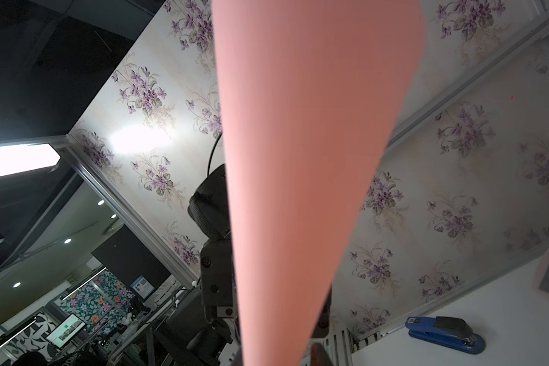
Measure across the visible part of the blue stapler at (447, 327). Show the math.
Real size ≈ 6.5 cm
Opposite edges: (442, 345), (450, 317)
Apparent size = √((450 - 442)² + (345 - 317)²) = 29 px
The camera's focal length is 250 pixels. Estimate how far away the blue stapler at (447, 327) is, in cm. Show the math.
Depth = focal length · real size / apparent size = 250 · 6.5 / 29 = 56.0 cm
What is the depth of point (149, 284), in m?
0.90
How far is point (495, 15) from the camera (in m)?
0.51
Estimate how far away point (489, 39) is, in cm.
52.5
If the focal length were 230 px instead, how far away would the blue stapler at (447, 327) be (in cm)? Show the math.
Depth = focal length · real size / apparent size = 230 · 6.5 / 29 = 51.6 cm
